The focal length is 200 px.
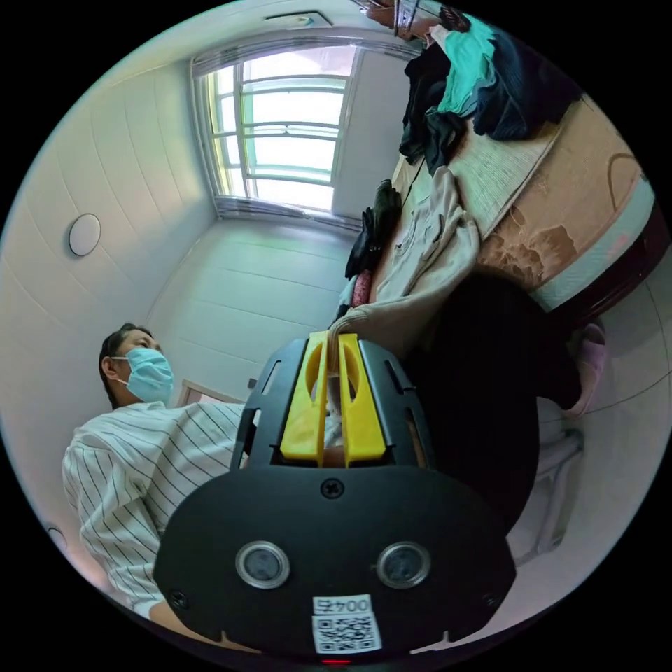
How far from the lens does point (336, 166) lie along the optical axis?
193.1cm

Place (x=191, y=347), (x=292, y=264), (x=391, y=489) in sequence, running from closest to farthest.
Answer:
(x=391, y=489), (x=191, y=347), (x=292, y=264)

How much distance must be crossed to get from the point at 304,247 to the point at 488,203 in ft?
9.587

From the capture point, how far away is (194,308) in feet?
7.288

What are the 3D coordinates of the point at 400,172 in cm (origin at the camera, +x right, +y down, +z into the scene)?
(48.1, -128.3, 111.3)

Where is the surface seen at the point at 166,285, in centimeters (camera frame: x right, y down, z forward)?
(-267.8, -87.1, 227.8)

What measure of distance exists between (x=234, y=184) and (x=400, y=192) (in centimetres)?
299.2

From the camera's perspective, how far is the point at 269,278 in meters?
2.525

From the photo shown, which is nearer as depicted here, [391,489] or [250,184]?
[391,489]

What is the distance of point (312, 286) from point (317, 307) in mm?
334

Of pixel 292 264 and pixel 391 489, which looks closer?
pixel 391 489

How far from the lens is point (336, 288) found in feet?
8.617

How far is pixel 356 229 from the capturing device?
110.57 inches

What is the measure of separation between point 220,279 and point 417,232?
2710 millimetres

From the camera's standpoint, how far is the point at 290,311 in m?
2.413

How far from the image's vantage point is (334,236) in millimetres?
2951

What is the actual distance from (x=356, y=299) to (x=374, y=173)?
1920mm

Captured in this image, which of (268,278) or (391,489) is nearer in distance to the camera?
(391,489)

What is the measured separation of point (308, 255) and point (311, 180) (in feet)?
3.775

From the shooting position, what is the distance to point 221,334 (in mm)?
2167

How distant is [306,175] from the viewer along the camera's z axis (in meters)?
2.263

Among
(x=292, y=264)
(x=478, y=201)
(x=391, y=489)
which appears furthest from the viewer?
(x=292, y=264)

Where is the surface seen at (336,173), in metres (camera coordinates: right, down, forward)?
(-0.019, -2.223, 2.044)
